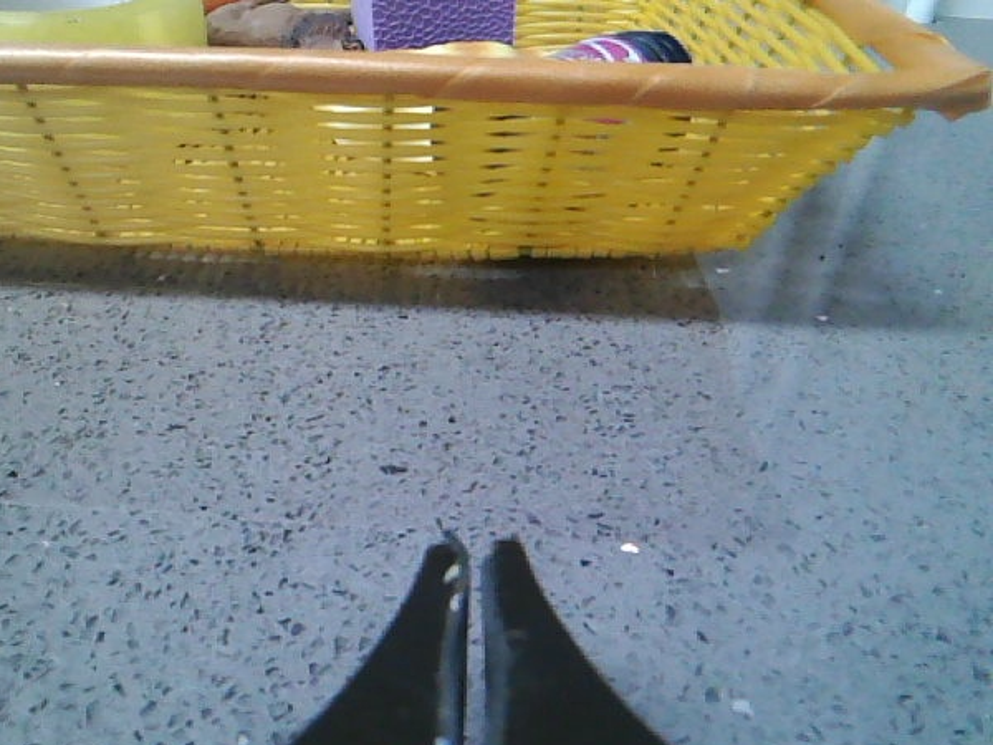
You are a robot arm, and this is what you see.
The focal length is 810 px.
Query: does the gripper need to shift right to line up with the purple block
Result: No.
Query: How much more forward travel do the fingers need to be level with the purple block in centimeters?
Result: 25.5 cm.
